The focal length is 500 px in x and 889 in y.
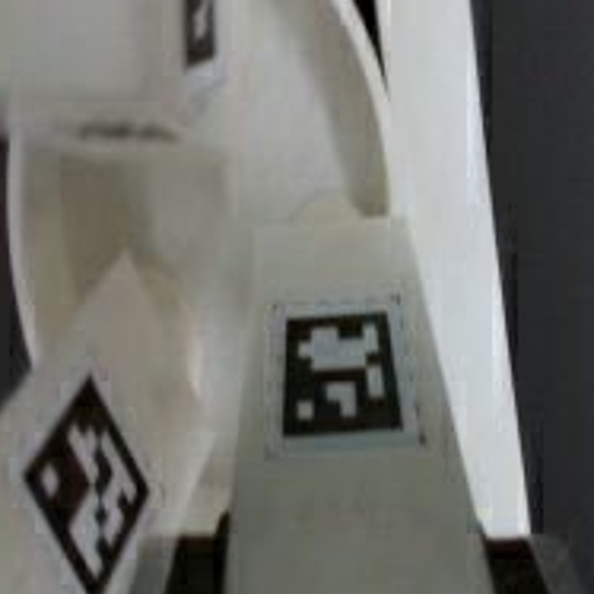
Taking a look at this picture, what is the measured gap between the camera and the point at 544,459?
0.162 m

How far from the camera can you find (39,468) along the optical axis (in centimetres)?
10.4

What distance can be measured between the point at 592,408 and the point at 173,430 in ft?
0.425

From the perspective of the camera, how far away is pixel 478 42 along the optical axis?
0.143m

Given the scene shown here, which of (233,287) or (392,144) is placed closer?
(392,144)

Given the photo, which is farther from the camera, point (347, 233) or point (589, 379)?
point (589, 379)

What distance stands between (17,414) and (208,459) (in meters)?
0.071

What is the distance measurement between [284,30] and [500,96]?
0.064m

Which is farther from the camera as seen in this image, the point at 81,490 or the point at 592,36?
the point at 592,36

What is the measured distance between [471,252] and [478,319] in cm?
1.0

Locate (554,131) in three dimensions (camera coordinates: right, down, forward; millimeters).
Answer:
(76, -27, 145)

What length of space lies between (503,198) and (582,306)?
0.032 m

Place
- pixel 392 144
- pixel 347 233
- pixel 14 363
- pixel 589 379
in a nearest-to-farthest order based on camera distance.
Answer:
1. pixel 347 233
2. pixel 392 144
3. pixel 589 379
4. pixel 14 363

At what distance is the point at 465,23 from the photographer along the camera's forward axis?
11.6cm

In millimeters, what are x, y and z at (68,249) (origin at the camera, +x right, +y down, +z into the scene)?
(-67, -8, 151)

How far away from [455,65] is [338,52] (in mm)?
33

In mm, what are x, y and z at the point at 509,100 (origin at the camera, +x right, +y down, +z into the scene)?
(62, -32, 145)

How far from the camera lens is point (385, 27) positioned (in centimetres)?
11.9

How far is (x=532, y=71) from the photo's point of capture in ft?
0.468

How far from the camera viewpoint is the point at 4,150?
166 mm

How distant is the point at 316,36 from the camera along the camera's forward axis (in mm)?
139

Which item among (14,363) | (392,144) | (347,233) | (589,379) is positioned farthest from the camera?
(14,363)

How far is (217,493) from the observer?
16.3 cm
